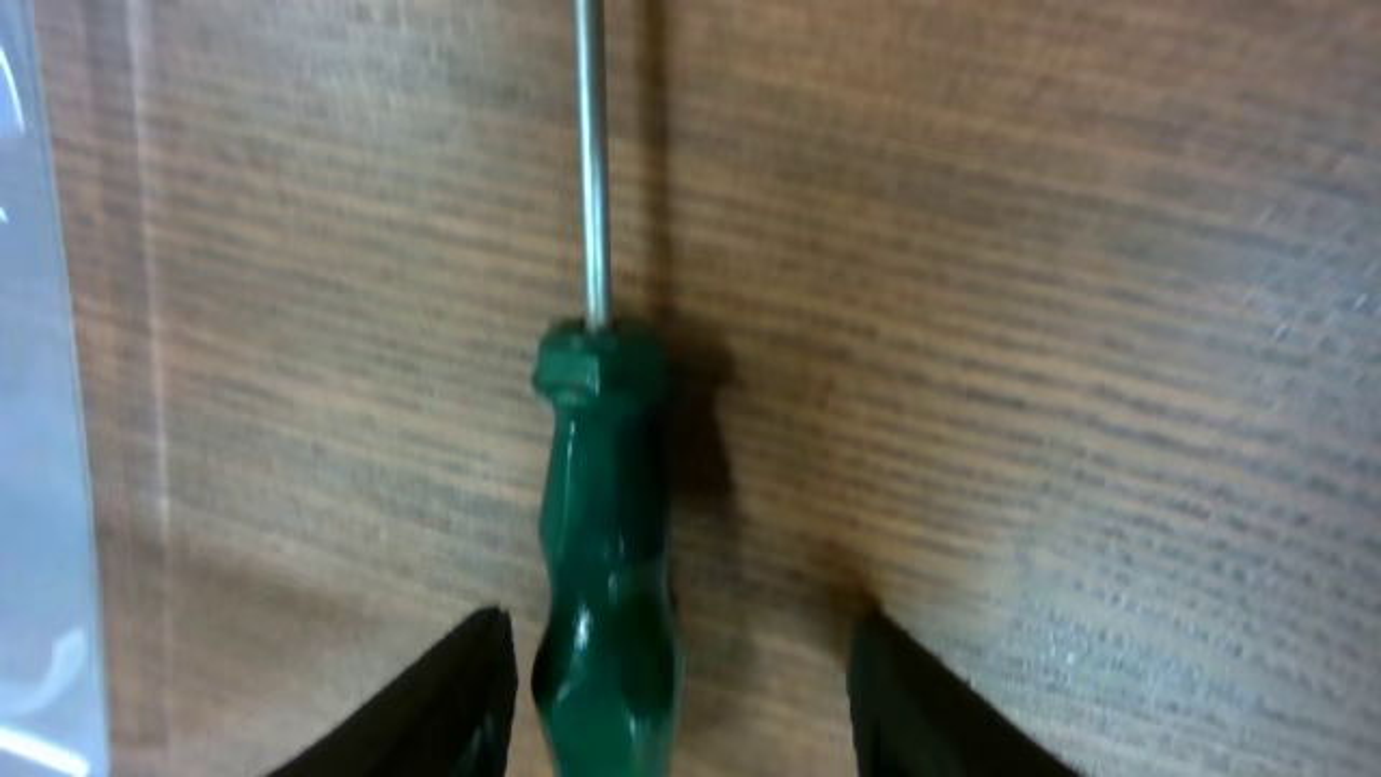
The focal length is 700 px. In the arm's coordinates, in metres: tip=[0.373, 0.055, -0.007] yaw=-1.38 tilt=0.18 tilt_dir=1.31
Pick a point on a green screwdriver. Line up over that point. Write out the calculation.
Green screwdriver: at (607, 670)
Going straight down, the gripper lands at: (682, 643)
Offset right in the image ≈ -0.007 m
Offset up in the image ≈ 0.004 m
Image right, in the arm's axes = (cos(yaw), sin(yaw)) = (cos(-1.38), sin(-1.38)) = (0.190, -0.982)
Image up, in the arm's axes = (-sin(yaw), cos(yaw)) = (0.982, 0.190)
Move = offset right · image right + offset up · image up = -0.007 · (0.190, -0.982) + 0.004 · (0.982, 0.190) = (0.003, 0.008) m
Target = tip + move = (0.373, 0.055) + (0.003, 0.008) = (0.376, 0.063) m
Length of the move = √(0.003² + 0.008²) = 0.009 m
Already lined up (within 0.02 m)? 0.009 < 0.02, so yes
